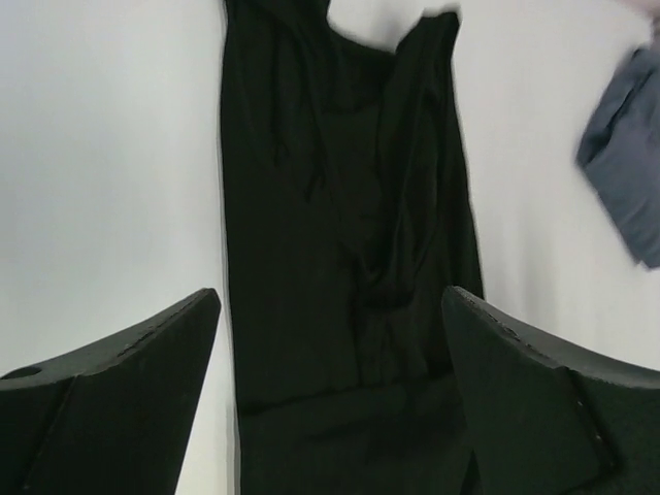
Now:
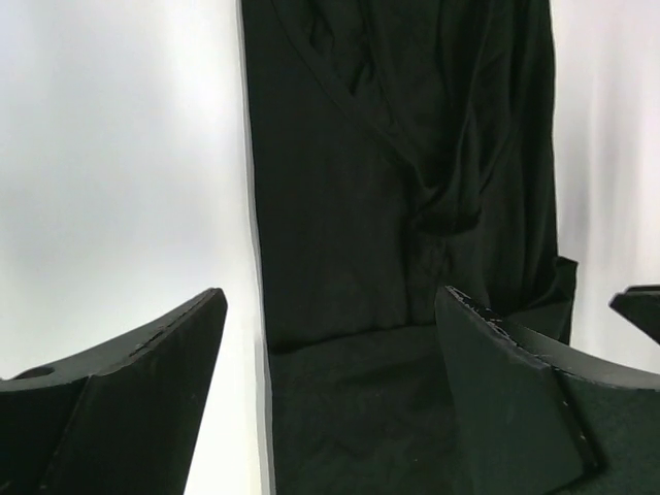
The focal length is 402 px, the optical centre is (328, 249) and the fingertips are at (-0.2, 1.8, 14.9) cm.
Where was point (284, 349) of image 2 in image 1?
[251, 411]
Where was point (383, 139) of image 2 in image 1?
[333, 234]
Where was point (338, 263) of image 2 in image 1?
[298, 335]
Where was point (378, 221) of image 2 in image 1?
[331, 299]
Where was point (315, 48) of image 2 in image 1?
[277, 168]
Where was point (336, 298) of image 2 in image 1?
[296, 365]
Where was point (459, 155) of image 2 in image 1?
[395, 244]
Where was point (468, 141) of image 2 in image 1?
[403, 232]
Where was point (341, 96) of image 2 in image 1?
[299, 203]
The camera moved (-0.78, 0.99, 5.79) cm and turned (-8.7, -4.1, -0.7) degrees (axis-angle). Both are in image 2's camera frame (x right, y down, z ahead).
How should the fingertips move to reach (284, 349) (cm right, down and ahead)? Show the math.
In image 1: (251, 411)
Lens distortion: small
Corrected for the turn = (251, 411) rotated by (8.7, 4.1, 0.7) degrees = (282, 342)
Disparity in y = 342 − 349 = -7 px, too small to triangulate
Estimated depth ≈ 24.0 cm
Right of the camera = (x − centre x) × depth / focal length = (284 − 328) × 24.0 / 402 = -2.6 cm
Down from the camera = (y − centre y) × depth / focal length = (349 − 249) × 24.0 / 402 = 6.0 cm
Offset = (right, down, depth) − fingertips = (-2.6, 6.0, 24.0) − (-0.2, 1.8, 14.9) = (-2.4, 4.2, 9.1) cm
Would closing now pinch that exact spot? no
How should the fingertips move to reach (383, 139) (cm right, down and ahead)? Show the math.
In image 1: (333, 234)
Lens distortion: small
Corrected for the turn = (333, 234) rotated by (8.7, 4.1, 0.7) degrees = (363, 172)
Disparity in y = 172 − 139 = 33 px
Pixels from centre = 172 − 249 = -77 px
Depth = (focal length × move down − pixels from centre × move ahead) / disparity = (402 × 0.99 − (-77) × 5.79) / 33 = (397.98 − (-445.83)) / 33 = 843.81 / 33 = 25.6 cm
Right of the camera = (x − centre x) × depth / focal length = (383 − 328) × 25.6 / 402 = 3.5 cm
Down from the camera = (y − centre y) × depth / focal length = (139 − 249) × 25.6 / 402 = -7.0 cm
Offset = (right, down, depth) − fingertips = (3.5, -7.0, 25.6) − (-0.2, 1.8, 14.9) = (3.7, -8.8, 10.7) cm
Would closing now pinch that exact spot? no
